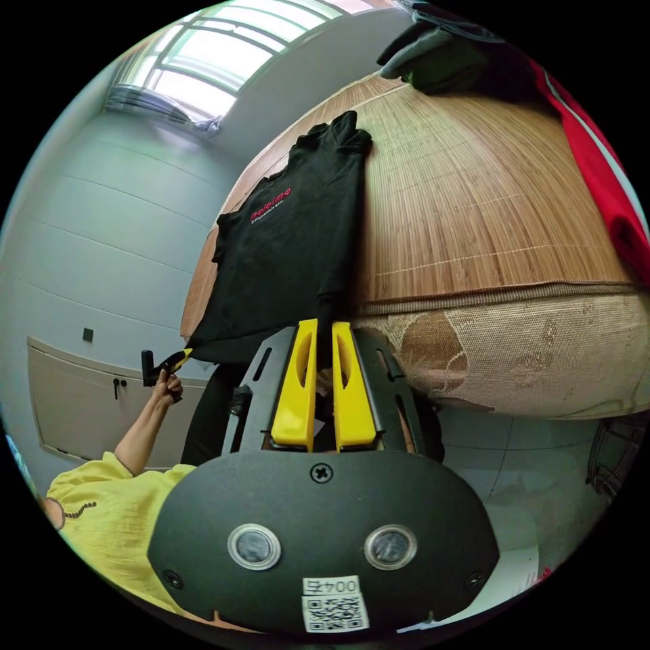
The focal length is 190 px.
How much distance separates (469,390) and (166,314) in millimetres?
2198

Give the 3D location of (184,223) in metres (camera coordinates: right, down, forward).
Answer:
(-1.527, -1.194, 1.582)

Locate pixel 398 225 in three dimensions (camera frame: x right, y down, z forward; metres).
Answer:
(0.102, -0.138, 0.215)

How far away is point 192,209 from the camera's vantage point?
162.3cm

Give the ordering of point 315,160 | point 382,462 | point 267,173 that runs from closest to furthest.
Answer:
point 382,462
point 315,160
point 267,173

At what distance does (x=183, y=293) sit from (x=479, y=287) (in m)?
2.232

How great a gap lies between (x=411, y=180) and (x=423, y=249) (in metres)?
0.138

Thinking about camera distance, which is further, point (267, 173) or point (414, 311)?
point (267, 173)

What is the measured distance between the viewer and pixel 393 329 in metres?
0.196

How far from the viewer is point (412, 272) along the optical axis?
0.191 m

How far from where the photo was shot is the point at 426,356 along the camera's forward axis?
0.173m

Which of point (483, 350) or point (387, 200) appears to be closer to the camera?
point (483, 350)

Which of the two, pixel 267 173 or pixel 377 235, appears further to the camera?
pixel 267 173

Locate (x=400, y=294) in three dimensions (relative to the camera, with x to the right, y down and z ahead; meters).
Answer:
(0.088, -0.040, 0.196)

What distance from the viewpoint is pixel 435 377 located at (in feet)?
0.565

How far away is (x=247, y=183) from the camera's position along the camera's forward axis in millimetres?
975

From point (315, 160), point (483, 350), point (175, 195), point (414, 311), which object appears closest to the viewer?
point (483, 350)

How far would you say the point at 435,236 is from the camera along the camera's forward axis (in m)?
0.178

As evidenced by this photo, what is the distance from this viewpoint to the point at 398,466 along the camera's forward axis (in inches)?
1.82

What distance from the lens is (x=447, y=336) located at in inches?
6.18

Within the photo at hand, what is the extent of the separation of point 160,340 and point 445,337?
2158 mm

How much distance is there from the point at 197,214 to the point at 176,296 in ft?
3.274
